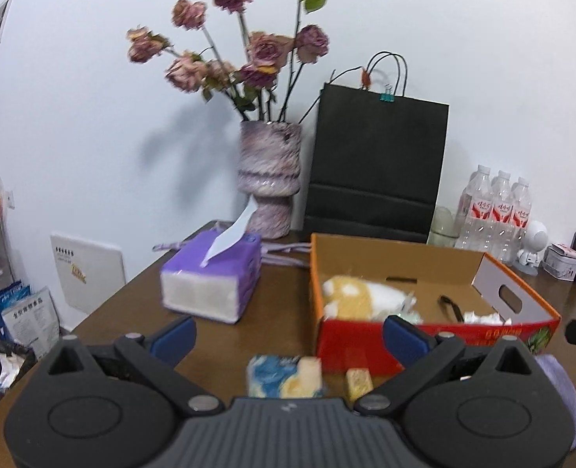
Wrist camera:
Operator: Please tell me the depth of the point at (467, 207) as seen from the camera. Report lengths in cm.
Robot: 58.6
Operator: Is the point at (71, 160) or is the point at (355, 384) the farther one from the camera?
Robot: point at (71, 160)
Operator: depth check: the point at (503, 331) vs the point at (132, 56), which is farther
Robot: point at (132, 56)
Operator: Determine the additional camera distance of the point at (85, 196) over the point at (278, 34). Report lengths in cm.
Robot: 24.7
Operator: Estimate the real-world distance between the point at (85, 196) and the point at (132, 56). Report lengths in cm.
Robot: 59.2
